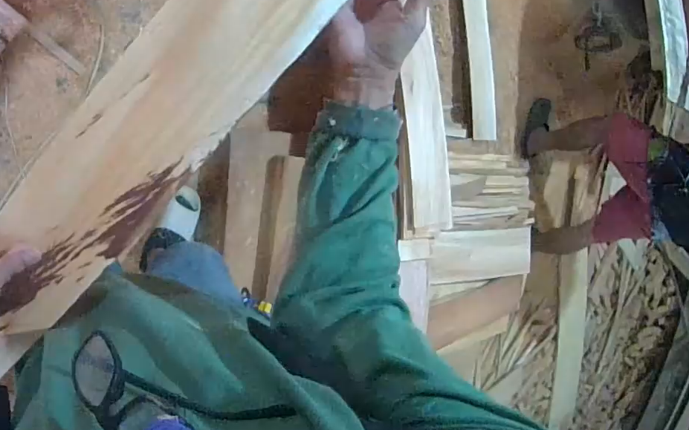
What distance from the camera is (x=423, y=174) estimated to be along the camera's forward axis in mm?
1126

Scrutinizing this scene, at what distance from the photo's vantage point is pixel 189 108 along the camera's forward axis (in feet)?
1.290

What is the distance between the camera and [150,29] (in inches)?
14.60

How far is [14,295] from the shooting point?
1.277ft

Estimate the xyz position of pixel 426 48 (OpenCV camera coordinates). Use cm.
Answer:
(22.9, -40.9, 111.4)

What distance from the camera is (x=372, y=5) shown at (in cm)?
42.3

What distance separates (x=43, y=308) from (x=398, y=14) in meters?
0.472

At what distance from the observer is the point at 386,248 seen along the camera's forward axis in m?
0.413

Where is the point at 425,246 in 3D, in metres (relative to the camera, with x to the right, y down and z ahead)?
(0.213, 0.085, 1.184)

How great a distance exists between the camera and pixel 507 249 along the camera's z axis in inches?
55.35

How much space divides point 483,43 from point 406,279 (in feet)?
3.040

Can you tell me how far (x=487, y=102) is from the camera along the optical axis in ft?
5.164

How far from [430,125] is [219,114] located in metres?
0.810

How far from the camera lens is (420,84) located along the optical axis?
1.114 m

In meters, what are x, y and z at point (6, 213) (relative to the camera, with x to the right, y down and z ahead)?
(-0.343, 0.011, 0.380)
